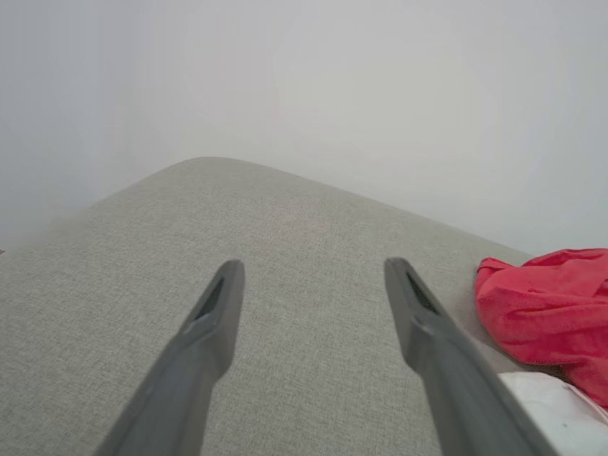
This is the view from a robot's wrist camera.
From this vantage point, how far off is the surface at column 321, row 227? Answer: 0.401 meters
Of the surface at column 446, row 350 and the surface at column 482, row 245, which one is farther from the camera? Answer: the surface at column 482, row 245
Check: the surface at column 328, row 64 nearer than 0.3 meters to camera? Answer yes or no. Answer: no
Distance of the surface at column 527, row 305 relative to the surface at column 321, row 227? Answer: 0.213 meters
Camera-to-surface at column 334, row 194 range? Answer: 0.483 meters
Tell me the distance between the surface at column 334, row 194 and the surface at column 328, row 64. Answer: 0.255 meters
Could you estimate how far the surface at column 527, row 305 is from the camera? Answer: 0.267 meters
